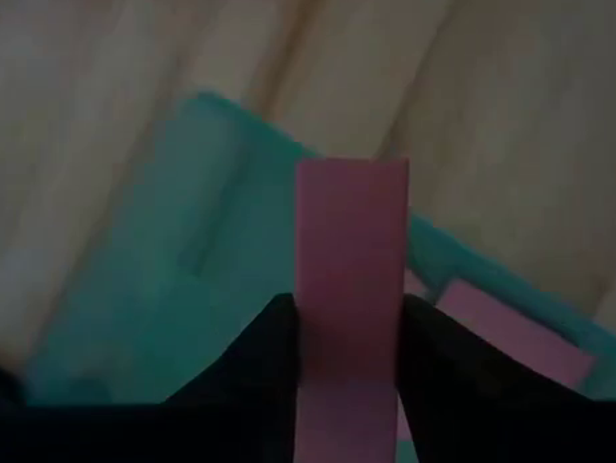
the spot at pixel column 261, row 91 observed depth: 26.8 cm
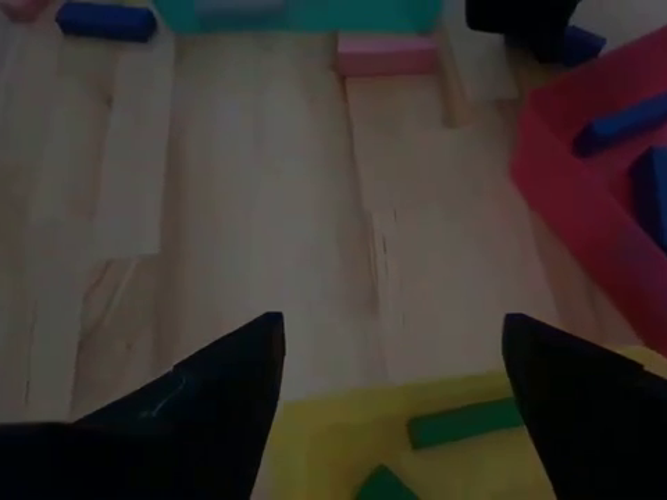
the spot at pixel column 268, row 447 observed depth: 25.0 cm
